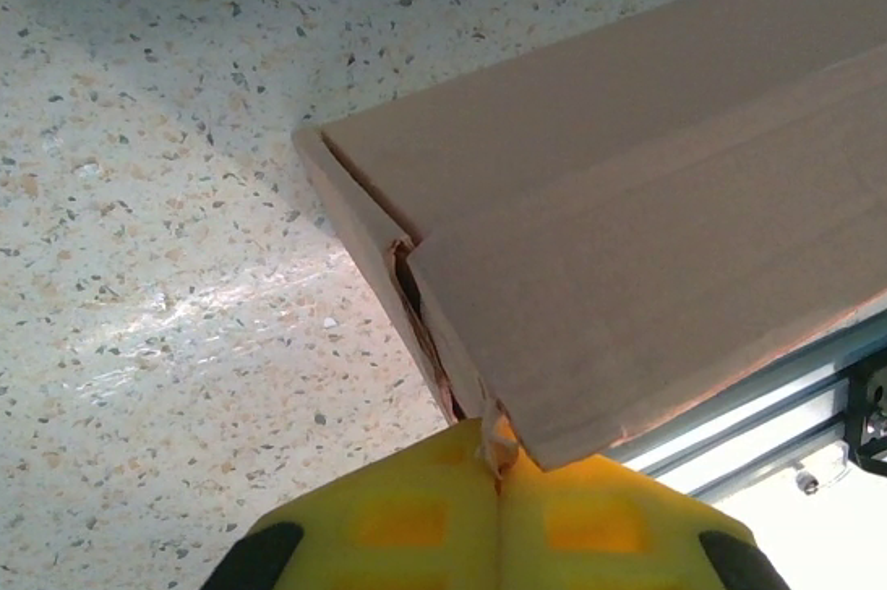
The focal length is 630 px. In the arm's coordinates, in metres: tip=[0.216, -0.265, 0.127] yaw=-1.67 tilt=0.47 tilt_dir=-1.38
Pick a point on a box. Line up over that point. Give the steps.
Box: at (670, 213)
Spot straight below the gripper: (333, 224)
Error right in the picture: about 0.030 m
Error up in the picture: about 0.032 m
Picture right, in the arm's axes = (cos(yaw), sin(yaw)) = (cos(-1.67), sin(-1.67)) = (-0.099, -0.995)
Picture up, in the arm's axes = (-sin(yaw), cos(yaw)) = (0.995, -0.099)
Move = error right * picture right + error up * picture up = 0.030 * (-0.099, -0.995) + 0.032 * (0.995, -0.099) = (0.029, -0.033) m
Target = tip + move = (0.216, -0.265) + (0.029, -0.033) = (0.245, -0.298) m
Distance to move = sqrt(0.029^2 + (-0.033)^2) = 0.044 m
Lined up to begin with (within 0.02 m)? 0.044 >= 0.02, so no
